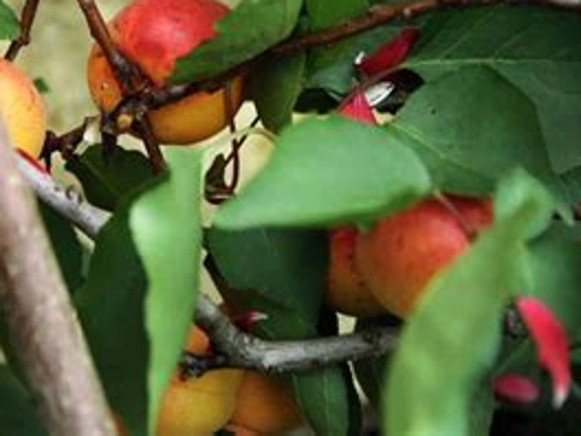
The red leaf seen at (549, 344) lies at a distance from the spot at pixel (273, 62) of about 15.5 cm.
The spot at pixel (491, 47) lies at a distance from the tree branch seen at (97, 219) of about 13.6 cm.
The spot at pixel (278, 5) lies at a distance from the spot at pixel (401, 227) of about 7.8 cm.
The camera is separated from the red leaf seen at (549, 344) by 56.9 cm.
Along the camera's viewing axis, the tree branch seen at (97, 219) is 68.1 cm out.
